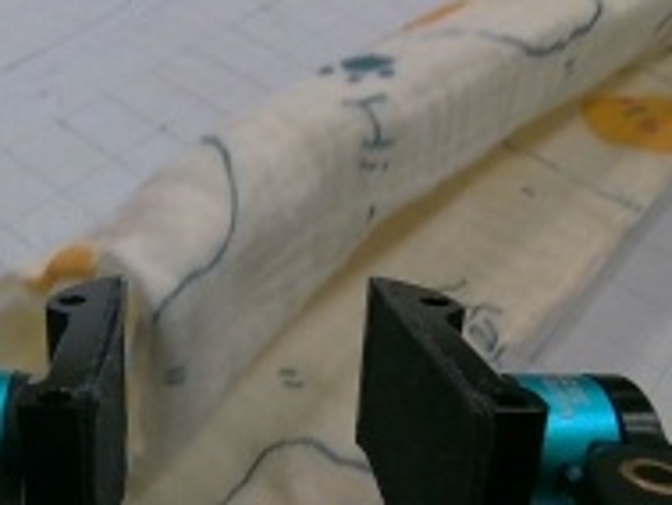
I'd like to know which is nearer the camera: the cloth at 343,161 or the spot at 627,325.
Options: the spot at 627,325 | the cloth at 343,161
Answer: the cloth at 343,161
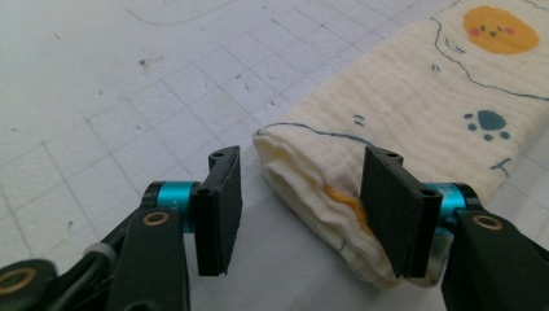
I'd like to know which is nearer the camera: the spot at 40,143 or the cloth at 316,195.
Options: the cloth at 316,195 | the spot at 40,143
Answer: the cloth at 316,195
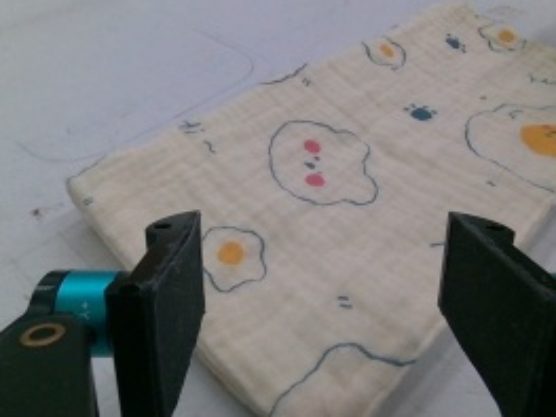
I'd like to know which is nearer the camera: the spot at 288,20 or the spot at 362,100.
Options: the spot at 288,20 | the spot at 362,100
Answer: the spot at 362,100
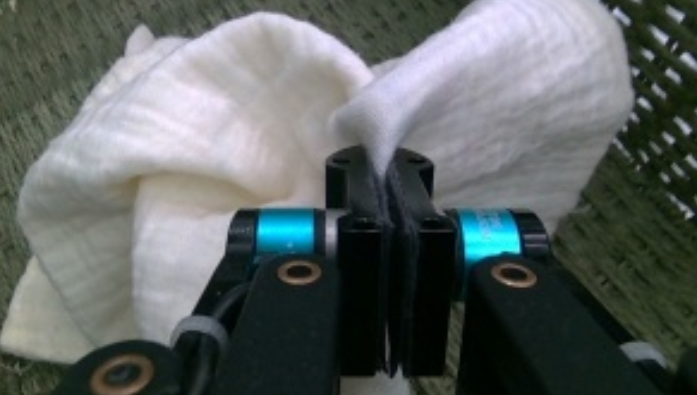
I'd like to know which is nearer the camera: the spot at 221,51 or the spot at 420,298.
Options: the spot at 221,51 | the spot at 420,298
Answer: the spot at 420,298
